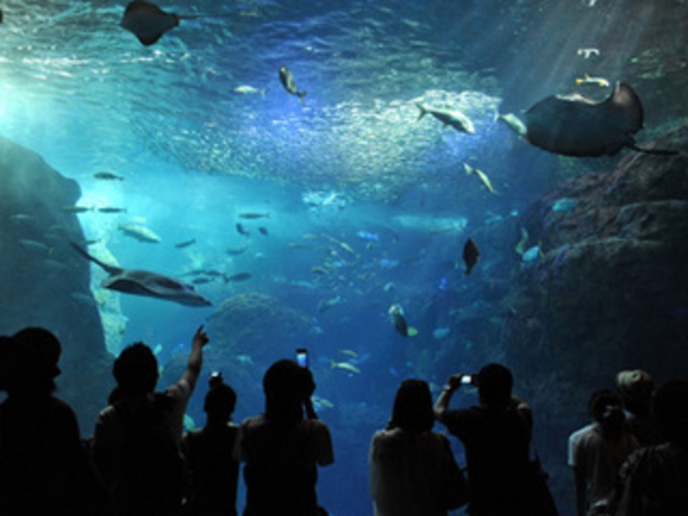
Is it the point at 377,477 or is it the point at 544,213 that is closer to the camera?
the point at 377,477

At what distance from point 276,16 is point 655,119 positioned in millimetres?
13863

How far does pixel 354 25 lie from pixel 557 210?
7.39m

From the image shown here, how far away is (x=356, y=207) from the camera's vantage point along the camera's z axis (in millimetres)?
33969

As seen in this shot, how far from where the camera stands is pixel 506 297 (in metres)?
14.9

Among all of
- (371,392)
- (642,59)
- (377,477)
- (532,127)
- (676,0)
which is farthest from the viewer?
(371,392)

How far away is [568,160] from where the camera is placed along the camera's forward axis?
16969 mm

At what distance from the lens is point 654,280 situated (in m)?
8.44

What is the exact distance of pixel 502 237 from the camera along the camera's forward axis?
20.2 m

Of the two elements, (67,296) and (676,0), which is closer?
(676,0)

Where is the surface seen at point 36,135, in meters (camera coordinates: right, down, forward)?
(-17.37, -6.94, 24.02)

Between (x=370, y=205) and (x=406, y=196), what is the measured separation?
4.72 metres

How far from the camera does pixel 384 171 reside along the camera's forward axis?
76.4 ft

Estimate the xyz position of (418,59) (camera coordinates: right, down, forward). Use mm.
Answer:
(2183, -5847, 12516)

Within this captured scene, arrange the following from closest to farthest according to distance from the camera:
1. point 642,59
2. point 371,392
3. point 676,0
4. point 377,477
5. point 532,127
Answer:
1. point 377,477
2. point 532,127
3. point 676,0
4. point 642,59
5. point 371,392

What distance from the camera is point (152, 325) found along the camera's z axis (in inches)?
1598

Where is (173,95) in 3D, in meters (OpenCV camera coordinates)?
(-6.53, -6.22, 16.28)

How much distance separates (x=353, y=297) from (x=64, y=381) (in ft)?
69.2

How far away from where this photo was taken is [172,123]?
19.2 metres

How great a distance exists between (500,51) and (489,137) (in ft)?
22.7

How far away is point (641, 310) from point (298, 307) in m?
24.6

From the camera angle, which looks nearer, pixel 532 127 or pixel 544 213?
pixel 532 127

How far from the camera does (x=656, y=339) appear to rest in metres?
8.67
